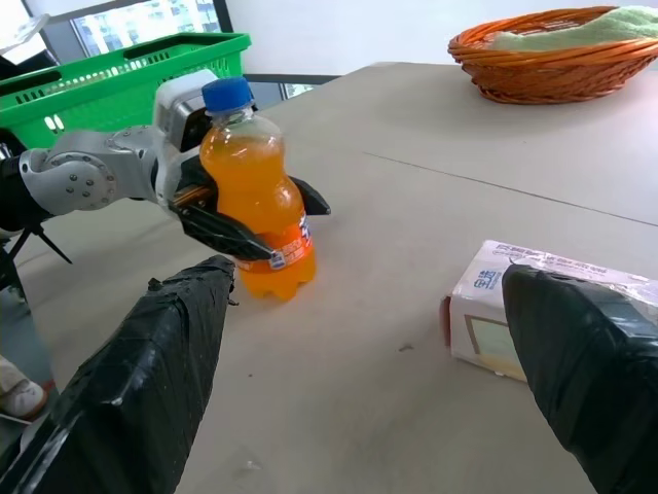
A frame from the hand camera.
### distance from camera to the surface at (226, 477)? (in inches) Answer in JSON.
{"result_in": 8.1}

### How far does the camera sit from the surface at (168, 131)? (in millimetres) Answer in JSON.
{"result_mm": 278}

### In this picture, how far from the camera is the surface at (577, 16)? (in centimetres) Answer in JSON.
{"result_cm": 56.3}

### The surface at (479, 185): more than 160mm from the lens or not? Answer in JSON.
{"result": true}

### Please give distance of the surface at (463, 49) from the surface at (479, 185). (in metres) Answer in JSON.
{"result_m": 0.236}

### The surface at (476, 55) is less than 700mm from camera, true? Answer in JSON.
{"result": true}

